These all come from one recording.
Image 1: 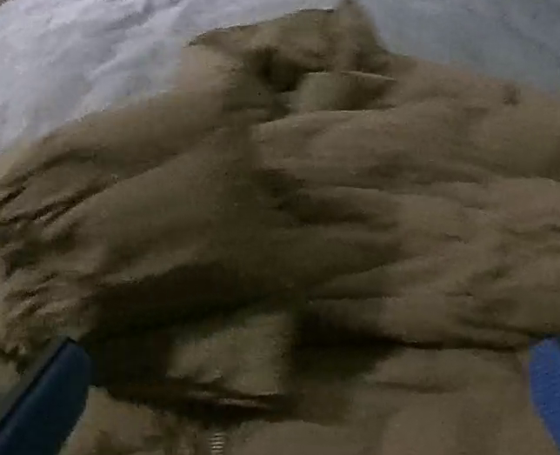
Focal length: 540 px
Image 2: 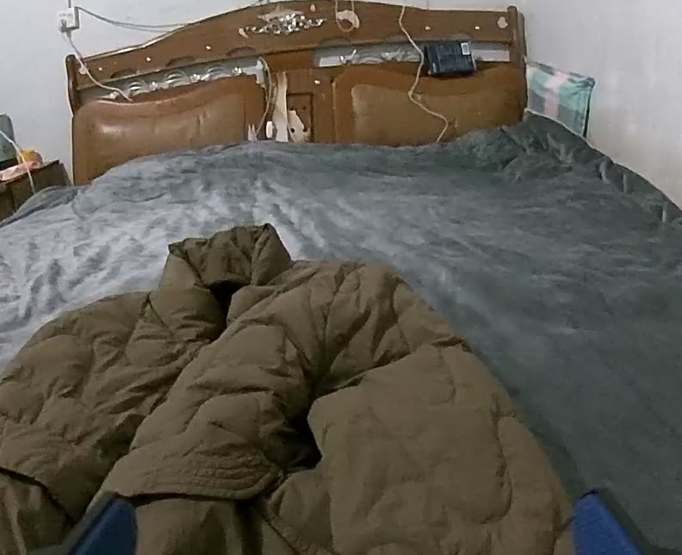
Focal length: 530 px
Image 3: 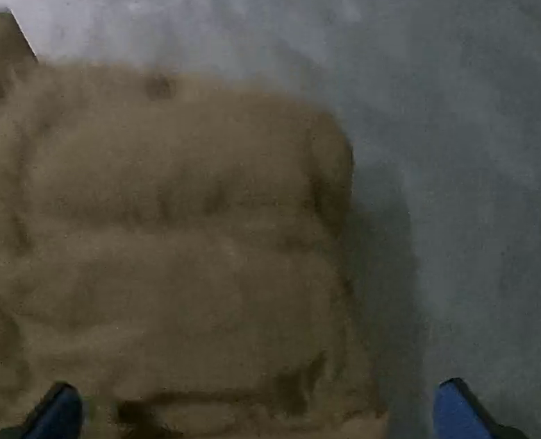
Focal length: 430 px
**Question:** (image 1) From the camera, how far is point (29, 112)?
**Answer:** 0.590 metres.

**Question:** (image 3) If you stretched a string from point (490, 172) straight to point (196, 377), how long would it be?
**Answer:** 0.183 metres.

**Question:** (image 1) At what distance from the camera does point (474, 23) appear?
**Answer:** 0.528 metres.

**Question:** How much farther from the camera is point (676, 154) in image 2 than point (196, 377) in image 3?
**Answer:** 0.985 metres.

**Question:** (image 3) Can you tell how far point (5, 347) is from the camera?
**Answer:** 0.122 metres.

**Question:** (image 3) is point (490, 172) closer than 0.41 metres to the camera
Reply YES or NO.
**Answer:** YES.

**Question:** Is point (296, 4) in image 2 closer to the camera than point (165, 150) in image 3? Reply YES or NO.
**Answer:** NO.

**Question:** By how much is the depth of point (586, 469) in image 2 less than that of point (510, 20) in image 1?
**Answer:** 0.107 metres.

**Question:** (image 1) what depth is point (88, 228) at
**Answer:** 0.242 metres.

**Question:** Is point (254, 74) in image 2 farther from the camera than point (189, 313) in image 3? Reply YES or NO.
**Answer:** YES.

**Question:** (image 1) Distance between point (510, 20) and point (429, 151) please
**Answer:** 0.307 metres.

